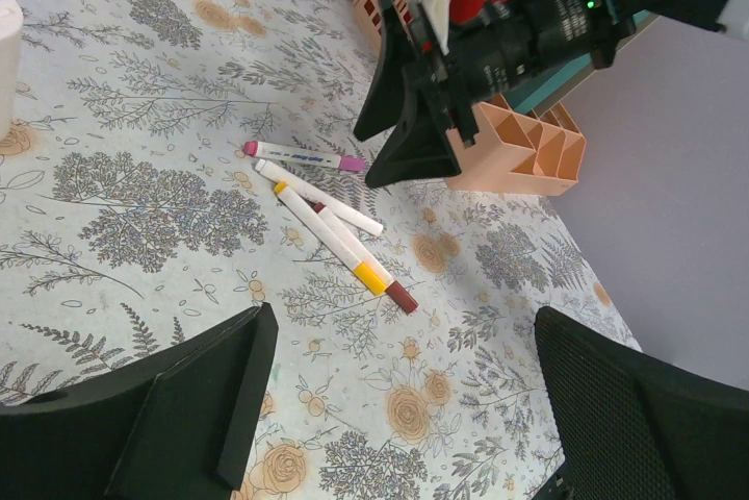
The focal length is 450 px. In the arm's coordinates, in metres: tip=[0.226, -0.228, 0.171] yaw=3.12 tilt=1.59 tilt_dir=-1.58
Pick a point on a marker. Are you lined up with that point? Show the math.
Marker: pixel (288, 197)
Going straight down, the gripper lands at: (222, 442)
Offset right in the picture ≈ -0.002 m
Offset up in the picture ≈ 0.189 m
Picture right, in the arm's axes = (cos(yaw), sin(yaw)) = (cos(3.12), sin(3.12)) = (-1.000, 0.022)
Picture up, in the arm's axes = (-sin(yaw), cos(yaw)) = (-0.022, -1.000)
Move = offset right × picture right + offset up × picture up = -0.002 × (-1.000, 0.022) + 0.189 × (-0.022, -1.000) = (-0.002, -0.189) m
Goal = tip + move = (0.226, -0.228) + (-0.002, -0.189) = (0.224, -0.417) m
Length of the move = √((-0.002)² + (-0.189)²) = 0.189 m
Lined up (within 0.02 m)? 0.189 ≥ 0.02, so no
